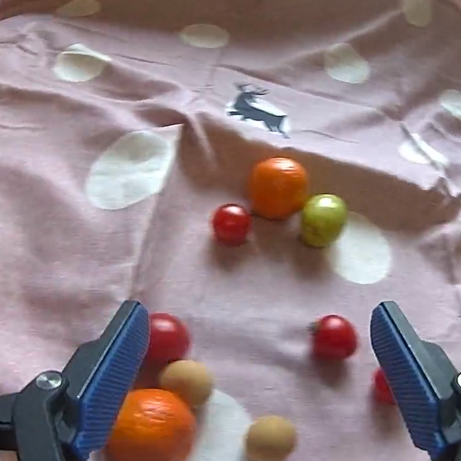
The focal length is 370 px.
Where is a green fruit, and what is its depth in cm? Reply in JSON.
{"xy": [324, 211], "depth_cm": 25.4}
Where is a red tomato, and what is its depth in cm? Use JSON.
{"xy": [334, 335], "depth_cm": 20.0}
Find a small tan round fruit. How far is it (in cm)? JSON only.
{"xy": [188, 379], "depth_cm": 15.8}
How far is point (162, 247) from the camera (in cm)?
22.1
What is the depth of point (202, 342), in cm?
19.6
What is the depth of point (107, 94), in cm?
30.8
